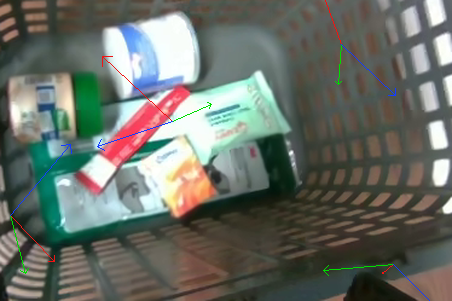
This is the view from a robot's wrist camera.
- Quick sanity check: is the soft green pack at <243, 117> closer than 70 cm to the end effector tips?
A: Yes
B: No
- A
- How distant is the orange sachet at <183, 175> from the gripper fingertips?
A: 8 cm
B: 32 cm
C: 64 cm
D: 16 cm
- B
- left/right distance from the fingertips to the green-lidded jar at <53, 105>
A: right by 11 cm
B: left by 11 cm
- B
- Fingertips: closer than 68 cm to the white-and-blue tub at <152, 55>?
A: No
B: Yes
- B
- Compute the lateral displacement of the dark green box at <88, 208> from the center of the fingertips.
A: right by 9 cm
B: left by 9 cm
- B
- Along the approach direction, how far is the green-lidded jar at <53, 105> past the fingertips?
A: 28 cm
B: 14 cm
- A
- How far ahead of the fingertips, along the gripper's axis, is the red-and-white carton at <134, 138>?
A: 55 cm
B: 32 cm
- B
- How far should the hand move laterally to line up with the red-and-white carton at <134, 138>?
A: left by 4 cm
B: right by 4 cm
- A
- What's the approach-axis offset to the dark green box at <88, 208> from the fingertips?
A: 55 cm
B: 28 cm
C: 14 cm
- B
